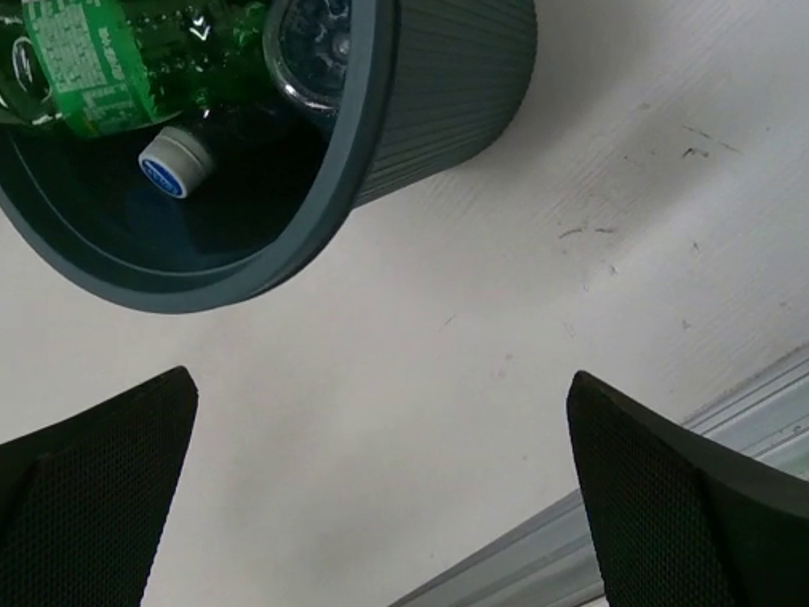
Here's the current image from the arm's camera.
[request] How far must you still advance to be level with the bin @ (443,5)? [centimetres]
[reply] 15.8 cm
[request] Is the bin on the gripper's right or left side?
[reply] right
